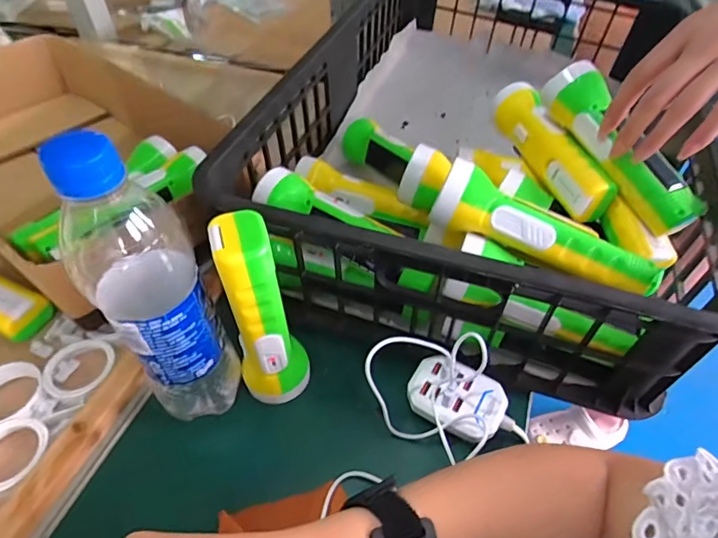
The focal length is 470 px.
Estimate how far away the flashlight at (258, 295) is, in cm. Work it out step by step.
Opposite edges: (225, 213), (286, 403)
Actual size ≈ 14.0 cm
Size in pixels = √((286 − 225)² + (403 − 213)²) = 200 px
Depth = focal length × actual size / size in pixels = 470 × 14.0 / 200 = 32.9 cm
